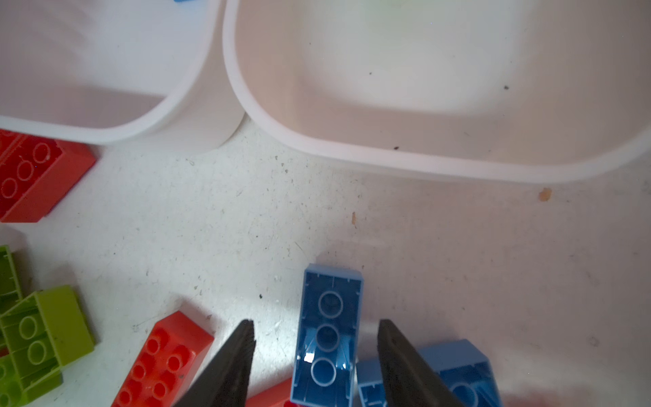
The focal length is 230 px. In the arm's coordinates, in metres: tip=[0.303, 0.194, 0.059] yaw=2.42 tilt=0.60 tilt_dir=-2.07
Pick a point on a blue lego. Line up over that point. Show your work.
Blue lego: pixel (329, 324)
Where the gripper would land: (318, 308)
Gap right in the picture ≈ 0.005 m
Gap up in the picture ≈ -0.007 m
Picture right, in the arm's axes = (cos(yaw), sin(yaw)) = (cos(2.42), sin(2.42)) = (-0.751, 0.661)
Picture up, in the arm's axes = (-sin(yaw), cos(yaw)) = (-0.661, -0.751)
Move = gap right × picture right + gap up × picture up = 0.005 × (-0.751, 0.661) + (-0.007) × (-0.661, -0.751) = (0.001, 0.009) m
Goal = tip + move = (0.303, 0.194) + (0.001, 0.009) = (0.304, 0.203) m
Length of the move = √(0.001² + 0.009²) = 0.009 m
Lined up before the move (within 0.02 m)? 0.009 < 0.02, so yes
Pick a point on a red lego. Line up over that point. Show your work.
Red lego: pixel (177, 345)
Where the gripper would land: (318, 308)
Gap right in the picture ≈ -0.084 m
Gap up in the picture ≈ -0.023 m
Picture right, in the arm's axes = (cos(yaw), sin(yaw)) = (cos(2.42), sin(2.42)) = (-0.751, 0.661)
Picture up, in the arm's axes = (-sin(yaw), cos(yaw)) = (-0.661, -0.751)
Move = gap right × picture right + gap up × picture up = -0.084 × (-0.751, 0.661) + (-0.023) × (-0.661, -0.751) = (0.078, -0.038) m
Goal = tip + move = (0.303, 0.194) + (0.078, -0.038) = (0.381, 0.156) m
Length of the move = √(0.078² + (-0.038)²) = 0.087 m
Lined up before the move (within 0.02 m)? 0.087 ≥ 0.02, so no
